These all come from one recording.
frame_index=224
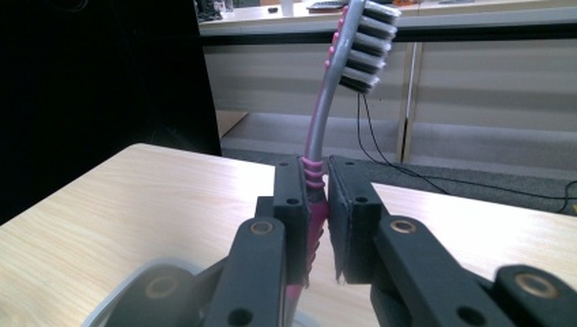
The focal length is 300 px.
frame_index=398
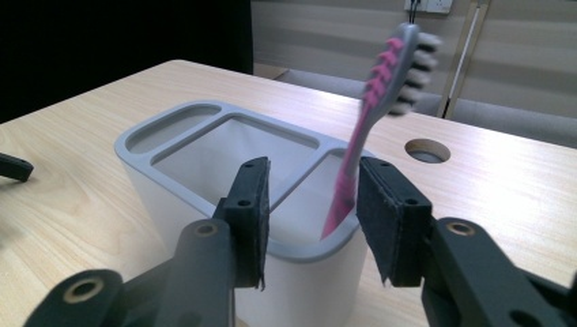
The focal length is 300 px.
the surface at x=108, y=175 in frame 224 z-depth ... 55.4cm
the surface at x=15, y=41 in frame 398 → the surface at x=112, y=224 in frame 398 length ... 84.1cm
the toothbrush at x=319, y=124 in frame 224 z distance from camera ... 9.8cm
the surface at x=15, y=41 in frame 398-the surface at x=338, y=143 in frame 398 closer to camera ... The surface at x=338, y=143 in frame 398
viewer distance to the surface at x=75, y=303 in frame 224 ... 33.1cm
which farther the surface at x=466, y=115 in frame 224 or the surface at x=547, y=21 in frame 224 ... The surface at x=466, y=115 in frame 224
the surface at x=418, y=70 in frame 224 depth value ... 128.3cm
